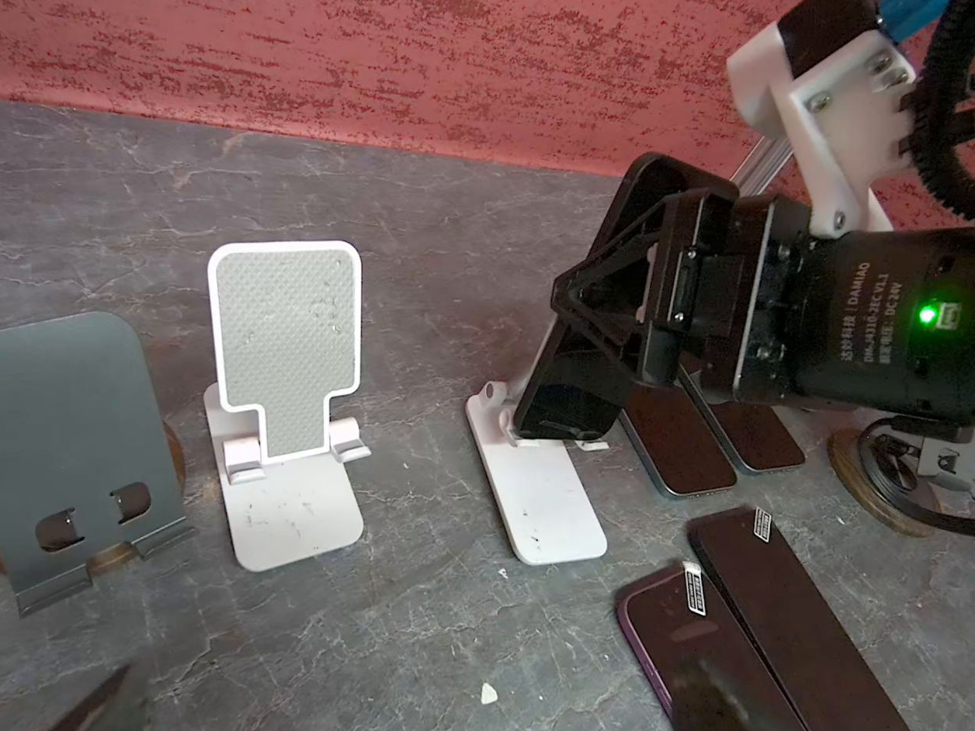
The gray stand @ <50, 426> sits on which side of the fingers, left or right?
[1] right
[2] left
[2] left
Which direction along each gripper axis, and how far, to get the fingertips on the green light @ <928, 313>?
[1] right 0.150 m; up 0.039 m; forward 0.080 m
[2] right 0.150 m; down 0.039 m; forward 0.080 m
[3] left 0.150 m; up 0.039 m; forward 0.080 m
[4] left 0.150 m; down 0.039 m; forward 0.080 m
[1] right 0.150 m; up 0.039 m; forward 0.080 m
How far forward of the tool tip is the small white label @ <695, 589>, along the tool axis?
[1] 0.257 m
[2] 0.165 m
[2] 0.165 m
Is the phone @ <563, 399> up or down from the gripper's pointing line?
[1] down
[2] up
[1] down
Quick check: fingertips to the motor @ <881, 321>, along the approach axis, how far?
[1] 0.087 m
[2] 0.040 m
[1] 0.087 m
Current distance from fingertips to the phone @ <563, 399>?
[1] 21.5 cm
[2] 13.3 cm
[1] 21.5 cm
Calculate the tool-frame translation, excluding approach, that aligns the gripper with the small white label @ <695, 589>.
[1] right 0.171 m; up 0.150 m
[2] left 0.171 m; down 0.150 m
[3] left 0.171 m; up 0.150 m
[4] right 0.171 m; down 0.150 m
[4] right 0.171 m; down 0.150 m
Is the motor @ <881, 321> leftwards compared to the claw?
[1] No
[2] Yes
[1] No
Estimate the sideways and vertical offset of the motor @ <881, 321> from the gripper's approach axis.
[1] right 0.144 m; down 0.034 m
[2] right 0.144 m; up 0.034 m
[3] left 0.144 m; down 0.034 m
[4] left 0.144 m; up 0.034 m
[2] right 0.144 m; up 0.034 m
